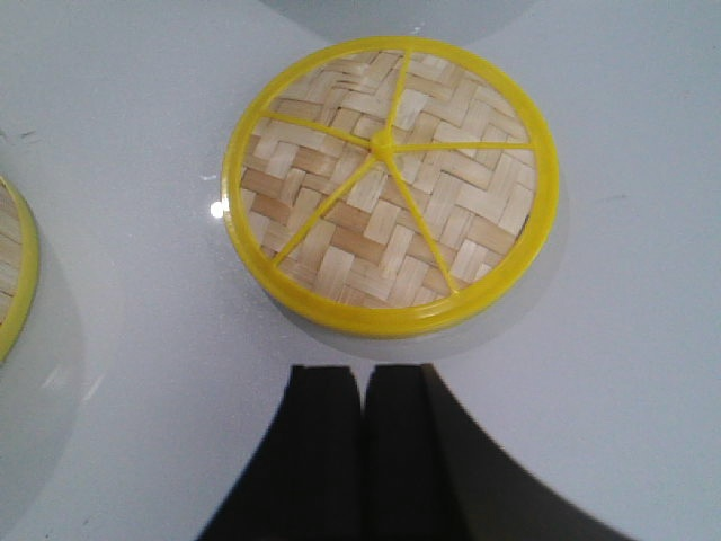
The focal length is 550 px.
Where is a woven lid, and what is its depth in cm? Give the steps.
Position in the image: (391, 171)
Opposite edges: (223, 186), (557, 186)
Size in the image = 557 - 223 = 334 px
True size ≈ 22.0 cm
Depth = focal length × true size / size in the image = 550 × 22.0 / 334 = 36.2 cm
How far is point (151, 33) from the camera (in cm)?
45.8
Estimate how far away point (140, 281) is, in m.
0.38
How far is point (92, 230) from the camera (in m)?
0.39
